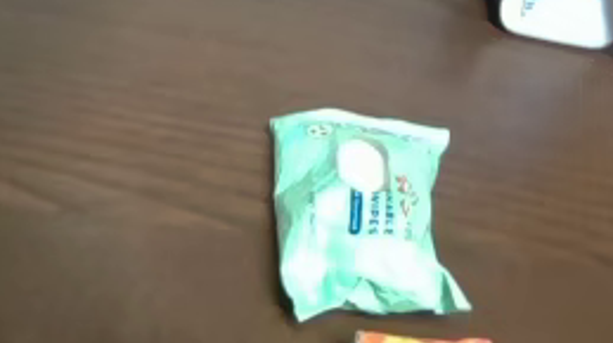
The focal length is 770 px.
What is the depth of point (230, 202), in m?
0.331
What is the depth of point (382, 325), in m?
0.302
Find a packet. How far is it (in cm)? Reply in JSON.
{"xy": [356, 164], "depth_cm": 31.7}
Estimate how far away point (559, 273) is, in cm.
35.0
